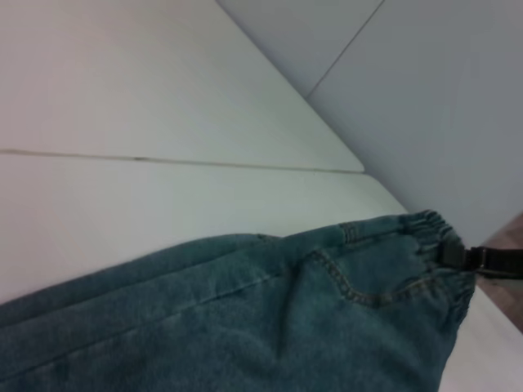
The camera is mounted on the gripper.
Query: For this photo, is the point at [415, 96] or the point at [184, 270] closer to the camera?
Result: The point at [184, 270]
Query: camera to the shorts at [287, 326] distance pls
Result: 376 mm
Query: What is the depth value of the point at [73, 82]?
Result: 472 mm
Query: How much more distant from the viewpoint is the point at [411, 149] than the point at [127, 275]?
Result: 472 mm
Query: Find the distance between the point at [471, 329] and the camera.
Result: 607 mm
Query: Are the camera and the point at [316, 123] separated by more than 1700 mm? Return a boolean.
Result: False
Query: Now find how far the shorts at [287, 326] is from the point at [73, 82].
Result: 299 mm
